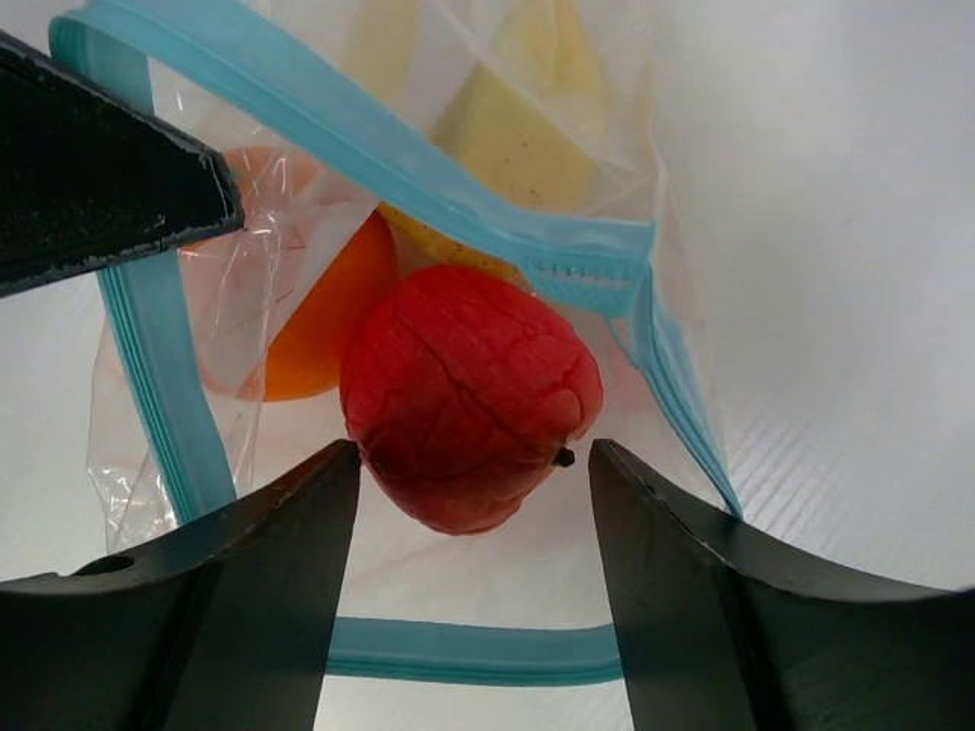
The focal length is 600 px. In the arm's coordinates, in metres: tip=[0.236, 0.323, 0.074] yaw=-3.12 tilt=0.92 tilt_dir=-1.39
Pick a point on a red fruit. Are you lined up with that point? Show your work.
Red fruit: at (468, 384)
Going straight down, the gripper lands at: (472, 451)
Offset right in the picture ~ 0.002 m
Offset up in the picture ~ 0.016 m
Picture right, in the arm's axes = (cos(yaw), sin(yaw)) = (cos(-3.12), sin(-3.12)) = (-1.000, -0.022)
Picture up, in the arm's axes = (-sin(yaw), cos(yaw)) = (0.022, -1.000)
Move = offset right * picture right + offset up * picture up = 0.002 * (-1.000, -0.022) + 0.016 * (0.022, -1.000) = (-0.002, -0.016) m
Goal = tip + move = (0.236, 0.323) + (-0.002, -0.016) = (0.234, 0.307) m
Distance to move = sqrt((-0.002)**2 + (-0.016)**2) = 0.016 m
Lined up (within 0.02 m)? 0.016 < 0.02, so yes
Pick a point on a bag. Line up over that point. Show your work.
Bag: at (492, 121)
Going straight down, the gripper lands at: (472, 451)
Offset right in the picture ~ -0.004 m
Offset up in the picture ~ 0.104 m
Picture right, in the arm's axes = (cos(yaw), sin(yaw)) = (cos(-3.12), sin(-3.12)) = (-1.000, -0.022)
Picture up, in the arm's axes = (-sin(yaw), cos(yaw)) = (0.022, -1.000)
Move = offset right * picture right + offset up * picture up = -0.004 * (-1.000, -0.022) + 0.104 * (0.022, -1.000) = (0.006, -0.104) m
Goal = tip + move = (0.236, 0.323) + (0.006, -0.104) = (0.242, 0.219) m
Distance to move = sqrt(0.006**2 + (-0.104)**2) = 0.104 m
Lined up to begin with (within 0.02 m)? 0.104 >= 0.02, so no
